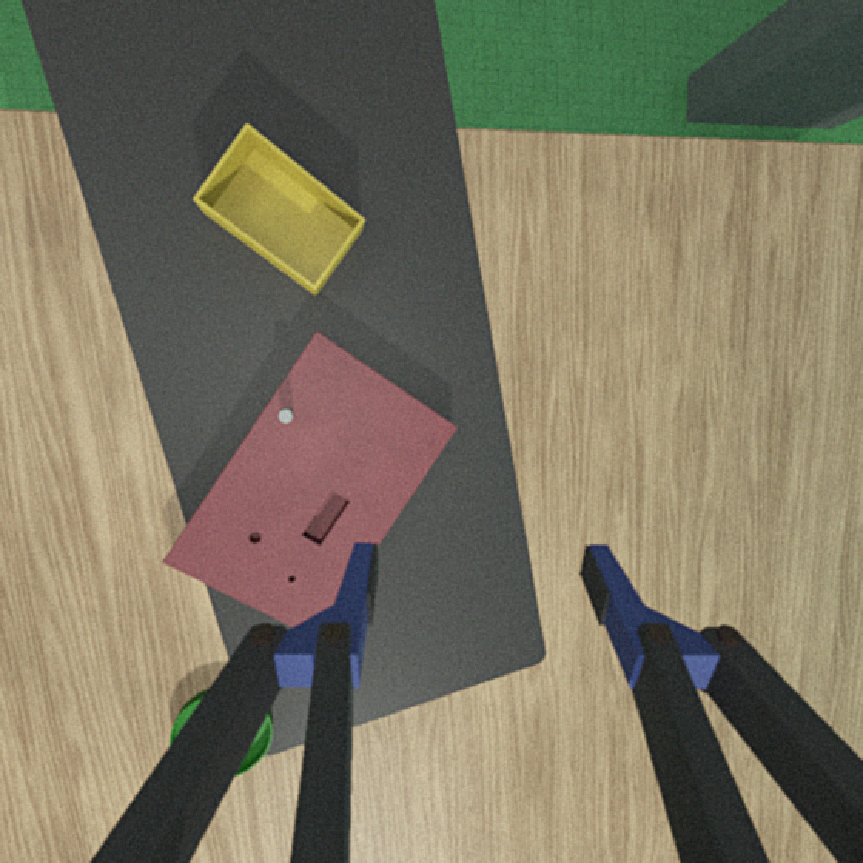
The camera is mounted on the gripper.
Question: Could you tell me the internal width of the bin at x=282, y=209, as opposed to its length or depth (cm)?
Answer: 4.9

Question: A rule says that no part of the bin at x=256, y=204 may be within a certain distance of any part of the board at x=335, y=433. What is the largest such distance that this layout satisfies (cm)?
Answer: 2.4

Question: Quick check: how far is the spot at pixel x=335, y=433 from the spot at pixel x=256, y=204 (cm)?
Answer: 15.3

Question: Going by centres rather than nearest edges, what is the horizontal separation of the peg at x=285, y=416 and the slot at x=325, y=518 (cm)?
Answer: 7.6

